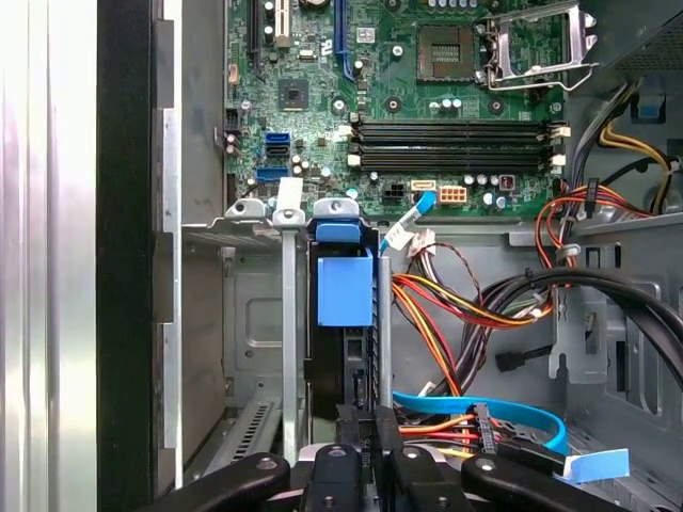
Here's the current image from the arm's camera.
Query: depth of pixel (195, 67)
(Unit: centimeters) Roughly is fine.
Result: 25 cm
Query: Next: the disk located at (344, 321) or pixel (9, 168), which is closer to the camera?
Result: the disk located at (344, 321)
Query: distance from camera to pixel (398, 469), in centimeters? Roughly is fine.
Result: 10 cm
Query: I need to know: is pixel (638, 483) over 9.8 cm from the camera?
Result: yes
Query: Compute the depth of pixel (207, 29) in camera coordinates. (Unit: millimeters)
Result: 270 mm
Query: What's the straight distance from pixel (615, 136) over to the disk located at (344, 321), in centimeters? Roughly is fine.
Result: 23 cm
